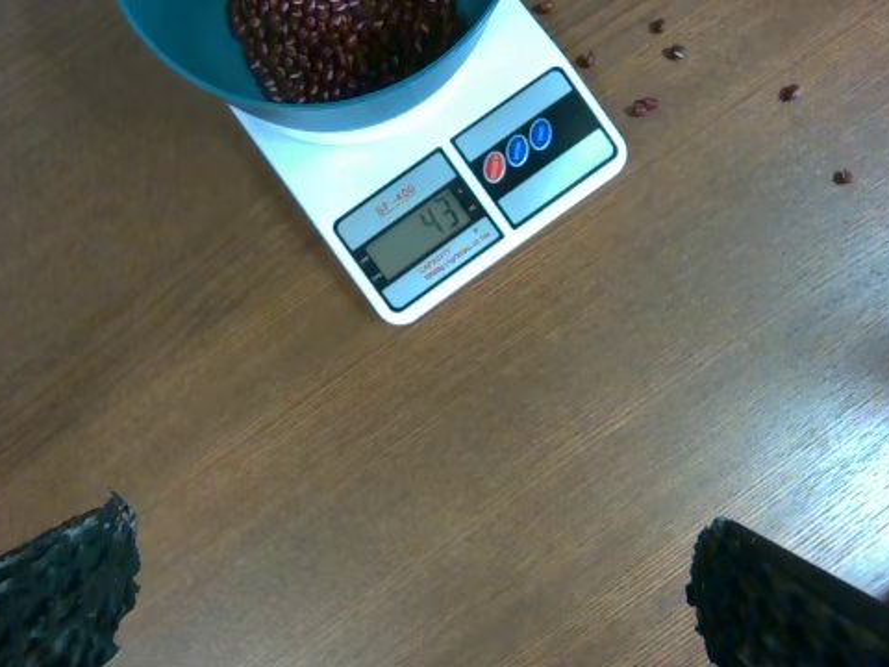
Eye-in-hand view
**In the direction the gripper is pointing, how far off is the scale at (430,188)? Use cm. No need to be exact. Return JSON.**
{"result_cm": 23}

